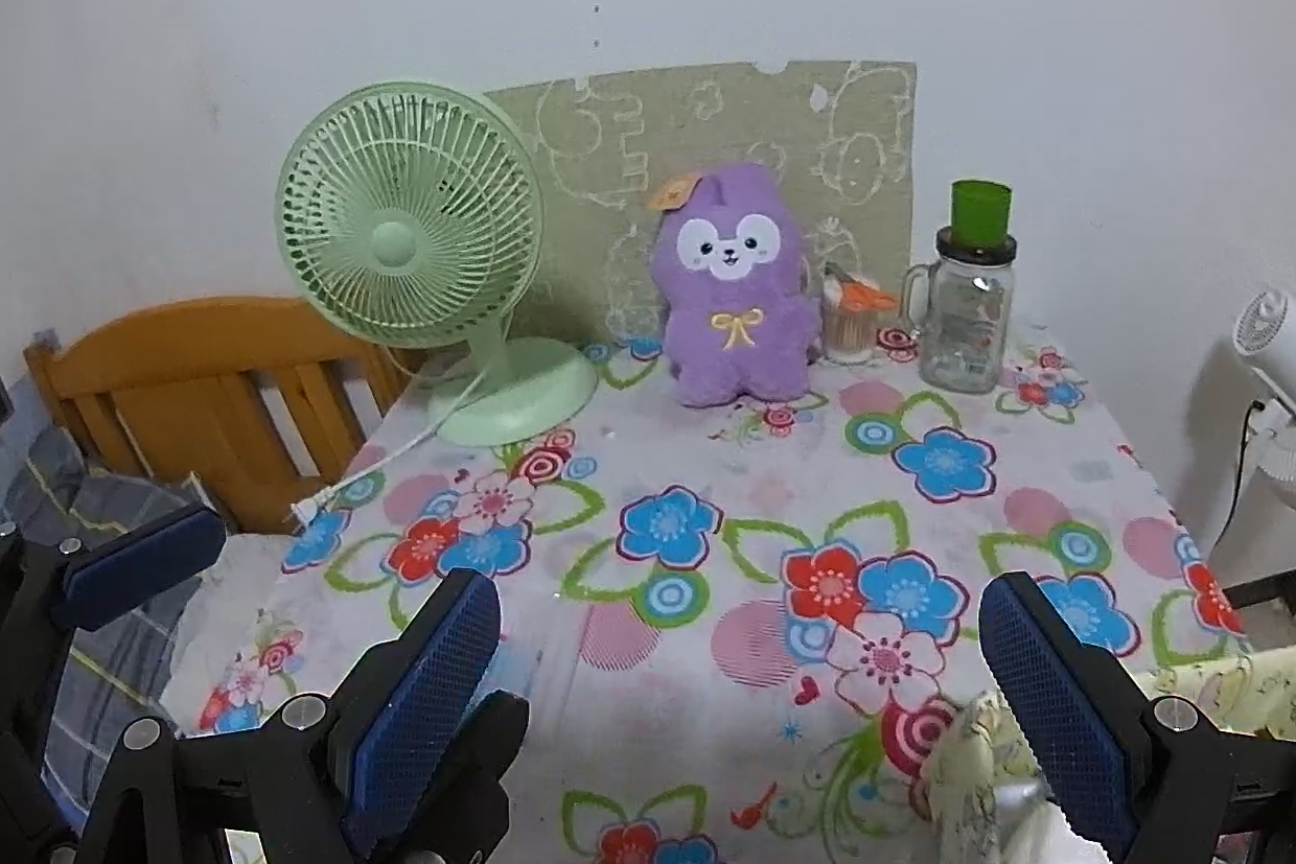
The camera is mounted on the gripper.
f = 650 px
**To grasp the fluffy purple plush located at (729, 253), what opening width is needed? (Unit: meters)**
0.120 m

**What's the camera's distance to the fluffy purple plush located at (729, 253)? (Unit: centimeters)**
55.5 cm

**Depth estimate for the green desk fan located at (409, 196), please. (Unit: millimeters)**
389 mm

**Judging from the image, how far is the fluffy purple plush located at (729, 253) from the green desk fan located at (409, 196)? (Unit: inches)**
10.8 in

